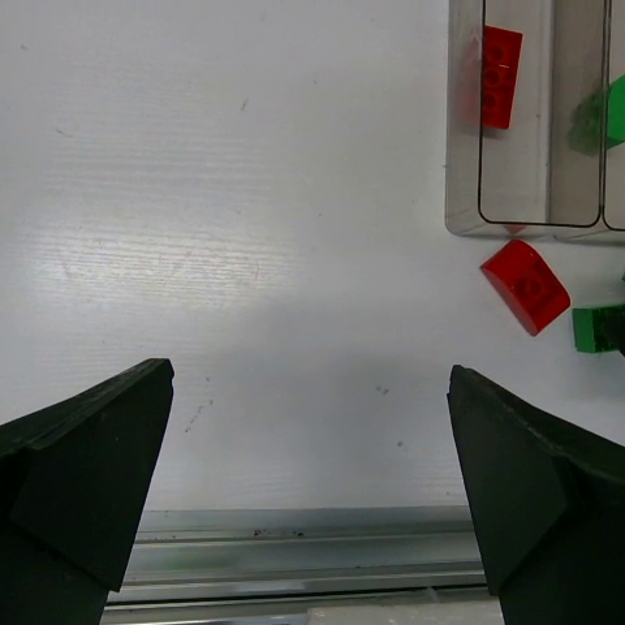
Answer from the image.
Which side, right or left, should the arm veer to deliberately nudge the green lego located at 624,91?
right

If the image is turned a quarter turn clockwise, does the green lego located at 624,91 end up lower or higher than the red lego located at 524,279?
lower

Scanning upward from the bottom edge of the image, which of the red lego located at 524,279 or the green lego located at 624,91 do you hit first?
the red lego

